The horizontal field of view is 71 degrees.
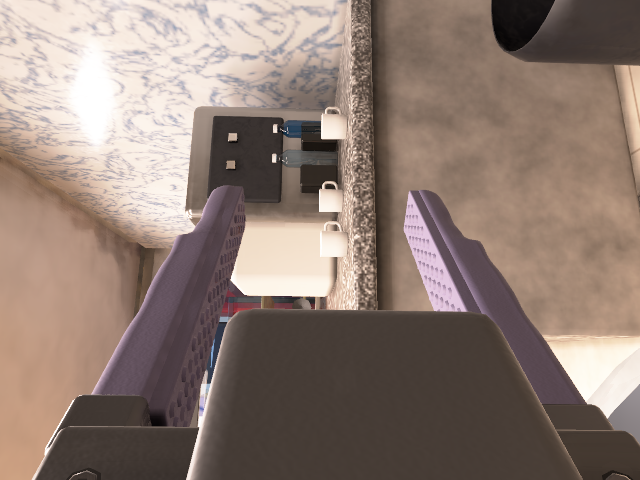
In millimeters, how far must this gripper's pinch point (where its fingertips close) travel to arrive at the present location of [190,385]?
93

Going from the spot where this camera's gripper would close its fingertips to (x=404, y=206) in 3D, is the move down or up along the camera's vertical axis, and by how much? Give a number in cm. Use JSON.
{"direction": "up", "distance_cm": 9.4}

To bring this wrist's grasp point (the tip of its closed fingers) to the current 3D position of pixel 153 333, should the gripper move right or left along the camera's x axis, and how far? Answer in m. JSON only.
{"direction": "left", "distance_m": 0.037}

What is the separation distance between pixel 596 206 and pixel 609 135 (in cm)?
26.8

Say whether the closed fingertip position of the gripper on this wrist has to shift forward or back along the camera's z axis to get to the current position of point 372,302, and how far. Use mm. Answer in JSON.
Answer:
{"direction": "forward", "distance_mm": 1115}

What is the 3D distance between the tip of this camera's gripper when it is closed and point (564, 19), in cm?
111.5

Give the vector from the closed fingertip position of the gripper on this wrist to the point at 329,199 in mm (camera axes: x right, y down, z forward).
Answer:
(34, -142, 1525)

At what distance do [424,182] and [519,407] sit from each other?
1.447 meters

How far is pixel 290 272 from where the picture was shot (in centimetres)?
190.3

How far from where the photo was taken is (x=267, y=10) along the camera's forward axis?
173.0cm

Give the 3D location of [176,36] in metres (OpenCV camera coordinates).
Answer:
(-0.605, -0.858, 1.876)

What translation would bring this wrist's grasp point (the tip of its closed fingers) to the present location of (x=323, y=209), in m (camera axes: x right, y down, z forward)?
(0.011, -0.105, 1.543)

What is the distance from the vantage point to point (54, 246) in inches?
154.54

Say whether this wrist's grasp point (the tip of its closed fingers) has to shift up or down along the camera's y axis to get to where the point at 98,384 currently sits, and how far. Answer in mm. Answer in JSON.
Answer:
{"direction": "down", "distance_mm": 38}

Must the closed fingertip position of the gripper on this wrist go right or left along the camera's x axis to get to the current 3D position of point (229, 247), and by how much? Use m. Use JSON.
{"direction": "left", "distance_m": 0.030}

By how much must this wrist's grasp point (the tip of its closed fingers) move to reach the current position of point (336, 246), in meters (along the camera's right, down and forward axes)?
(0.052, 0.033, 1.296)

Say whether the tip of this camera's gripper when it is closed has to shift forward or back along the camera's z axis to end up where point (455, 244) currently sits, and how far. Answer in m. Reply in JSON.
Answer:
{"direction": "back", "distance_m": 0.040}

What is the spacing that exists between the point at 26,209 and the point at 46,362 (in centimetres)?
133.5

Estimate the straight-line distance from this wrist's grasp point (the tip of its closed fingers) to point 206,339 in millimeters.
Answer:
77

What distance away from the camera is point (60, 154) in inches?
117.98
